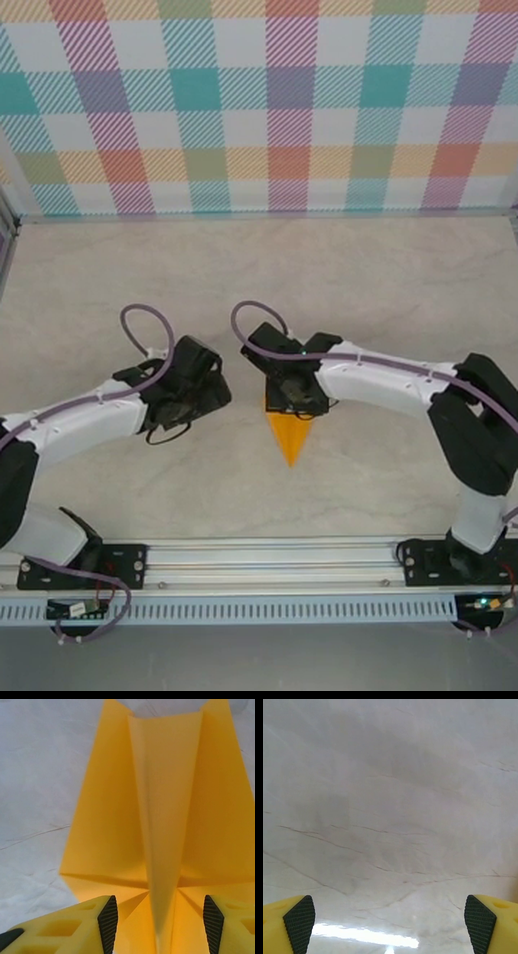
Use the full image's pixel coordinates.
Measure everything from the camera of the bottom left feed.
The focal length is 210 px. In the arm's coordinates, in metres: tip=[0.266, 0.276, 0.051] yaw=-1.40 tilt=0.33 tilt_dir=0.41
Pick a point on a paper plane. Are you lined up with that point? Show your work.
Paper plane: at (164, 805)
Spot straight below the gripper: (164, 874)
Error right in the picture ≈ 0.000 m
Error up in the picture ≈ 0.044 m
Picture right, in the arm's axes = (cos(yaw), sin(yaw)) = (cos(-1.40), sin(-1.40)) = (0.170, -0.985)
Picture up, in the arm's axes = (-sin(yaw), cos(yaw)) = (0.985, 0.170)
Move = error right · picture right + error up · picture up = 0.000 · (0.170, -0.985) + 0.044 · (0.985, 0.170) = (0.043, 0.007) m
Target = tip + move = (0.266, 0.276) + (0.043, 0.007) = (0.309, 0.283) m
Length of the move = √(0.043² + 0.007²) = 0.044 m
Lined up (within 0.02 m)? 0.044 ≥ 0.02, so no
